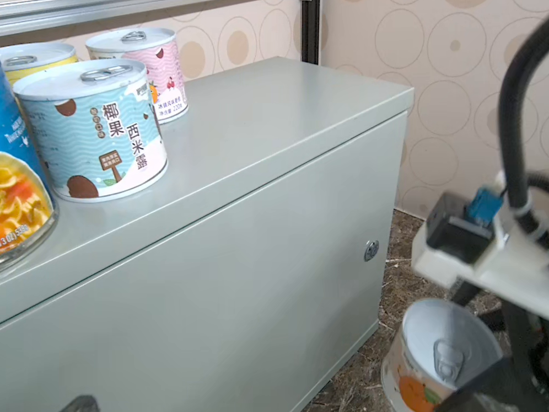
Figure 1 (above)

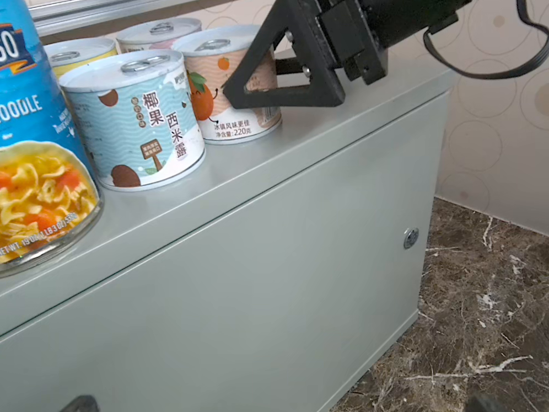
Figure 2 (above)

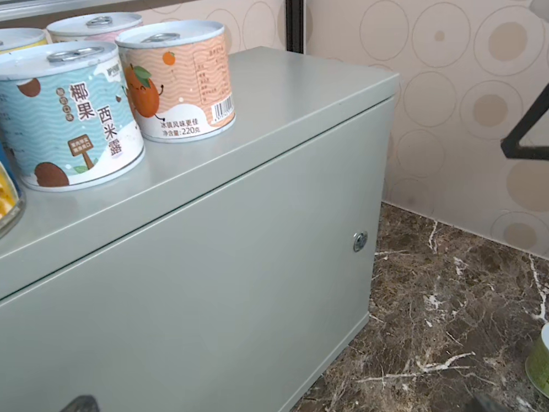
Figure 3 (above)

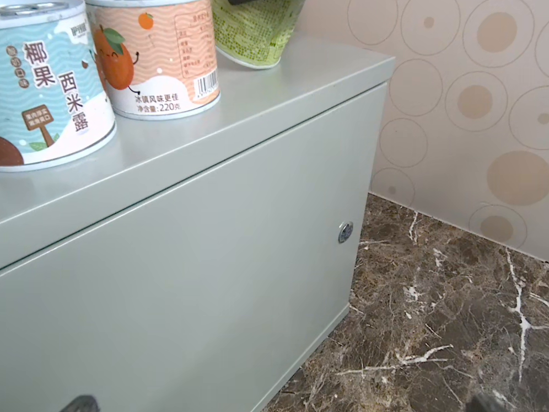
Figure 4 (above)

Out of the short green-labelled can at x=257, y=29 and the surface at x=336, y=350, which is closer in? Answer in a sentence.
That would be the short green-labelled can at x=257, y=29.
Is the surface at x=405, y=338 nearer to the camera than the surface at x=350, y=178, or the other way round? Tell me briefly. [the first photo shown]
Looks like the surface at x=405, y=338.
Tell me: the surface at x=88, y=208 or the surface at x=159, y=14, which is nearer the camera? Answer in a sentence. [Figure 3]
The surface at x=88, y=208 is the nearer one.
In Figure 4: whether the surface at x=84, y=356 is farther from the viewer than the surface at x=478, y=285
No.
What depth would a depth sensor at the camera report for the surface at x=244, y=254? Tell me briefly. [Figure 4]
Approximately 11.6 in.
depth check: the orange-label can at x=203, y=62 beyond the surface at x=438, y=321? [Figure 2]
No.
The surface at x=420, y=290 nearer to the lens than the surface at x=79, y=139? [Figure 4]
No.
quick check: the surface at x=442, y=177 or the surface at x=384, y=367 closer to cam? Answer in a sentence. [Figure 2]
The surface at x=384, y=367 is closest.
